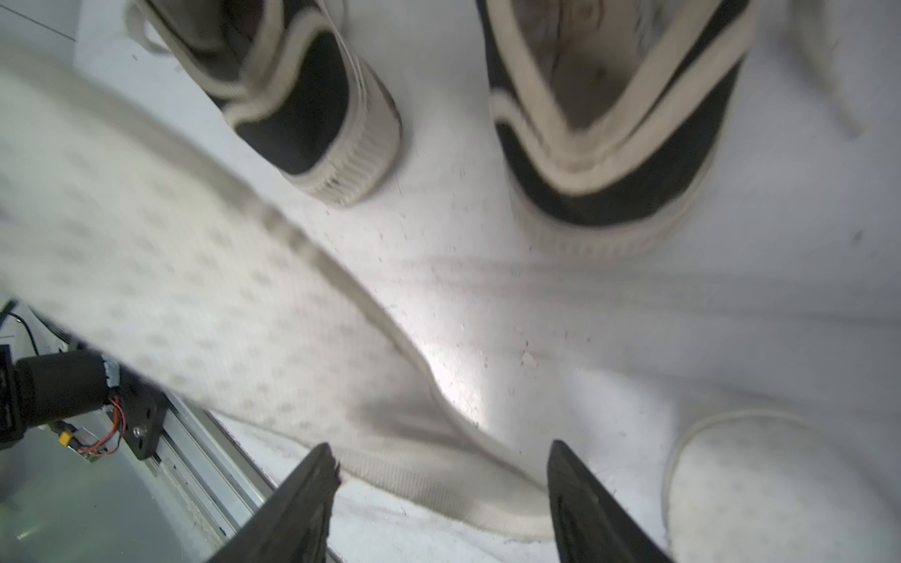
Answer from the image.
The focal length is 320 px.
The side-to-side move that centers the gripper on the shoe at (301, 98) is 0.063 m left.
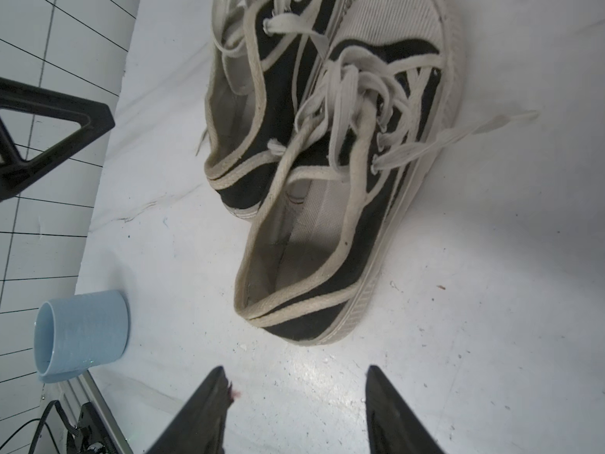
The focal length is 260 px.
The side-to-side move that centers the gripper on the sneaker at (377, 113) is 0.045 m right.
